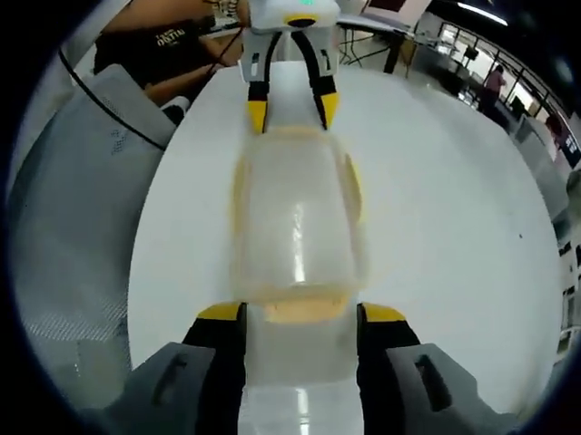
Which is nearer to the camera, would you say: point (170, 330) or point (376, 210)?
Point (170, 330).

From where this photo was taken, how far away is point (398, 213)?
175mm.

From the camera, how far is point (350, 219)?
167mm.

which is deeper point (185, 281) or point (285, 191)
Point (285, 191).

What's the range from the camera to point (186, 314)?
125mm.

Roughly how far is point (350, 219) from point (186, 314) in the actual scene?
165mm.

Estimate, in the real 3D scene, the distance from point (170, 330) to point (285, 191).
166mm.

